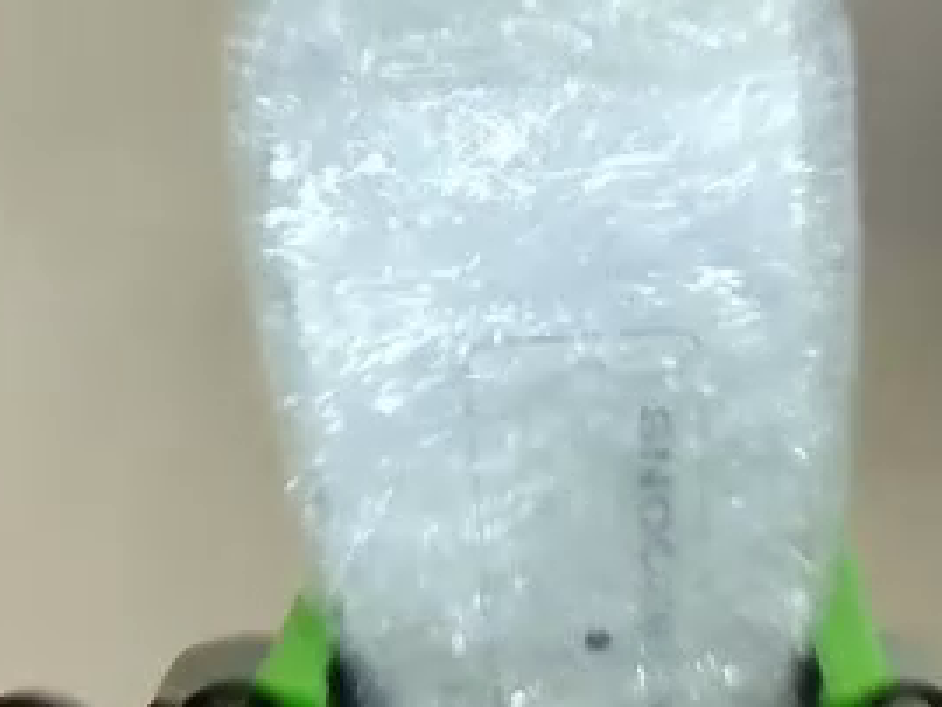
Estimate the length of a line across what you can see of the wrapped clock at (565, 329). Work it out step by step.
Actual span ≈ 5.2 cm
Edges: (263, 340), (851, 320)
Span in pixels = √((851 − 263)² + (340 − 320)²) = 588 px
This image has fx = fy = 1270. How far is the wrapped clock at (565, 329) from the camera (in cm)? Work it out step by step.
Depth = focal length × actual span / span in pixels = 1270 × 5.2 / 588 = 11.2 cm
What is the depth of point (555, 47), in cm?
10.3
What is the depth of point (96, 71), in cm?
28.2
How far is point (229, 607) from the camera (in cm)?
31.2
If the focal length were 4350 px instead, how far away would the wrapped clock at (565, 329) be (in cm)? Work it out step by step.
Depth = focal length × actual span / span in pixels = 4350 × 5.2 / 588 = 38.5 cm
